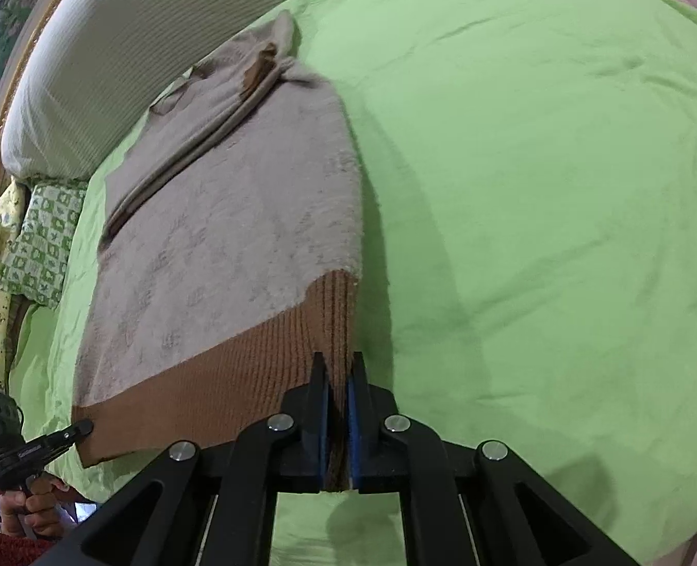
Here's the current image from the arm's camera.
- Tell me the distance between the camera and the surface at column 79, row 341. Report lengths in mm. No need to be exact. Reply in plain English.
- Around 348 millimetres.
- Tell me the distance between the camera and the bed at column 570, row 197. Report lengths in mm. No need to be exact. Reply in plain English.
- Around 131 millimetres.
- Tell me the distance between the camera and the sweater at column 235, row 207. Report lengths in mm. No need to be exact. Reply in plain English.
- Around 258 millimetres.
- Tell me the distance between the camera and the white ribbed pillow at column 158, row 42. Report lengths in mm. No need to be exact. Reply in plain English.
- Around 357 millimetres.
- Tell me the distance between the camera and the surface at column 217, row 364. Report lengths in mm. No need to be exact. Reply in plain English.
- Around 189 millimetres.
